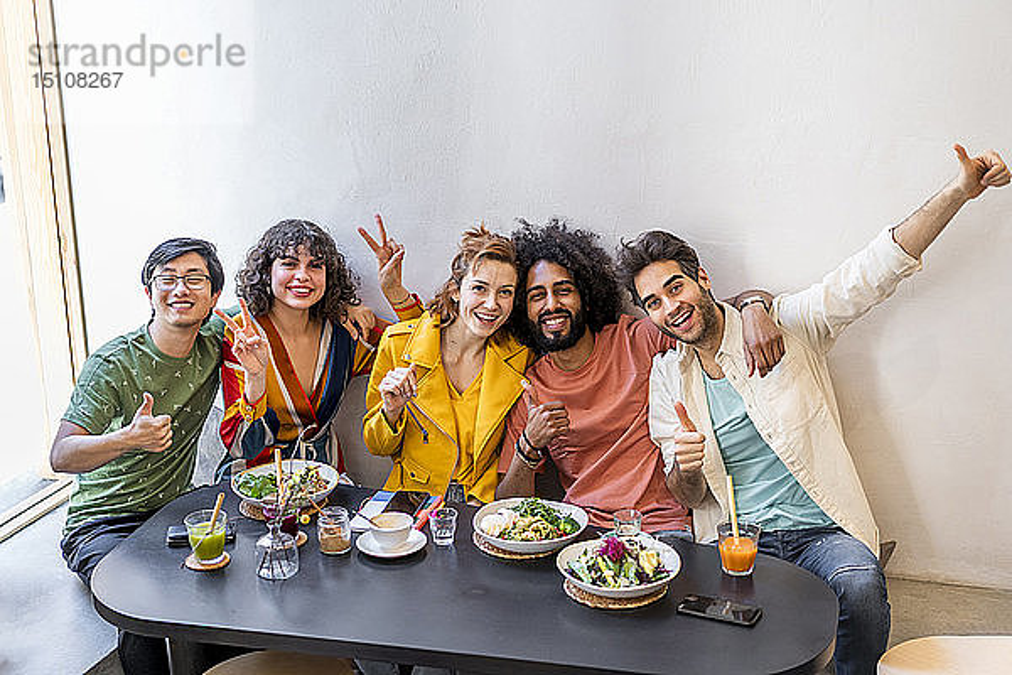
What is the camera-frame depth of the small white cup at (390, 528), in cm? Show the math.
Edge pixels: (368, 530), (412, 530)
True size across the line of sight ≈ 10.2 cm
Apparent size = 412 - 368 = 44 px
Focal length ≈ 1030 px
Depth = focal length · true size / apparent size = 1030 · 10.2 / 44 = 238.8 cm
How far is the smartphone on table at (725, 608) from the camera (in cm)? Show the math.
Edge pixels: (679, 601), (761, 618)
True size across the line of sight ≈ 17.5 cm
Apparent size = √((761 - 679)² + (618 - 601)²) = 84 px
Depth = focal length · true size / apparent size = 1030 · 17.5 / 84 = 214.6 cm
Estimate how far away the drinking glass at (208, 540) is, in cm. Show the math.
Edge pixels: (205, 509), (205, 564)
True size across the line of sight ≈ 12.7 cm
Apparent size = 564 - 509 = 55 px
Depth = focal length · true size / apparent size = 1030 · 12.7 / 55 = 237.8 cm
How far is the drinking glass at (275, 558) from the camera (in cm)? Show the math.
Edge pixels: (278, 529), (278, 581)
True size across the line of sight ≈ 11.6 cm
Apparent size = 581 - 529 = 52 px
Depth = focal length · true size / apparent size = 1030 · 11.6 / 52 = 229.8 cm
